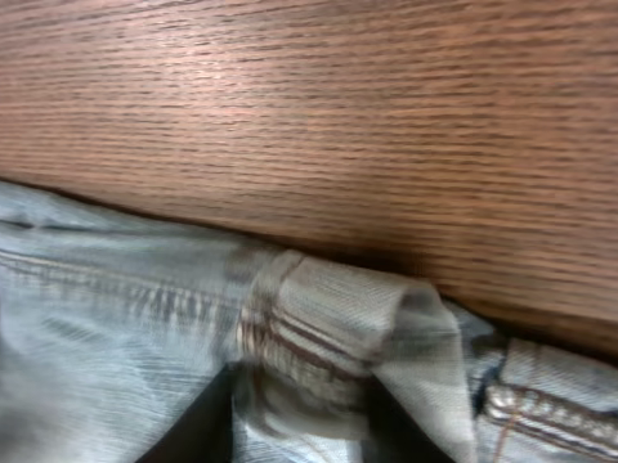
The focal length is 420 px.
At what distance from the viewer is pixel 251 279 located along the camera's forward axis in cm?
11.3

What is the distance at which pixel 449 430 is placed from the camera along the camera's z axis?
0.09 m

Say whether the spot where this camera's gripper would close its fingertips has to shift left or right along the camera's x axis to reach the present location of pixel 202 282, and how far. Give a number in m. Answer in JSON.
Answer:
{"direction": "left", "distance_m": 0.029}

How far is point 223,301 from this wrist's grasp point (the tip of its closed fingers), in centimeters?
3.4

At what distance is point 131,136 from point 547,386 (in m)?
0.13

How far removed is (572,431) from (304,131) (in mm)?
89

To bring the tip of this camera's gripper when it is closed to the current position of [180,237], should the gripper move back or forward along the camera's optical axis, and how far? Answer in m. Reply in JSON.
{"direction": "forward", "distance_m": 0.031}

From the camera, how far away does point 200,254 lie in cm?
12.1

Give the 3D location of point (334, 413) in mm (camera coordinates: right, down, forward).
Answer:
(5, 39, 90)

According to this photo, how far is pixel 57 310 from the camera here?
6.03 inches

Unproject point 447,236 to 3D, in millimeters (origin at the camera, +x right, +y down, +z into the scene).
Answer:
(32, 1, 98)

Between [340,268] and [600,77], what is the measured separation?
2.47 inches

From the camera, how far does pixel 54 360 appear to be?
0.17 meters

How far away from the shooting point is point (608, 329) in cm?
9.1

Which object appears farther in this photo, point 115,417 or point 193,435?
point 115,417

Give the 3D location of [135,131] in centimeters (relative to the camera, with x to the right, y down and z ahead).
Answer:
(-5.1, -3.0, 12.2)

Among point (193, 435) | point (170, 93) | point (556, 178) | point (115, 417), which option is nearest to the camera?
point (193, 435)

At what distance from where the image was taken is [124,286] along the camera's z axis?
13.3 cm

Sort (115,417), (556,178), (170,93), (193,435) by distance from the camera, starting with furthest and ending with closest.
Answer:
(115,417) → (170,93) → (556,178) → (193,435)

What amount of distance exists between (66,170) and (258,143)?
0.08 metres

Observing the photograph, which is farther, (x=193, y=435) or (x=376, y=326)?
(x=376, y=326)

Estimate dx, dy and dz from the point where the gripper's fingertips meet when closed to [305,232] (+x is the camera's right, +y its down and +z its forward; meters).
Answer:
(0.001, -0.034, 0.018)

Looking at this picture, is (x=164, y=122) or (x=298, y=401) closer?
(x=298, y=401)

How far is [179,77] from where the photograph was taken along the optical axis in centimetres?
11.0

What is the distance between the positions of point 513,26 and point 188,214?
3.74 inches

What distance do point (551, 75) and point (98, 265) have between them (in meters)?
0.14

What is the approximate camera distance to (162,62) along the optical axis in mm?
110
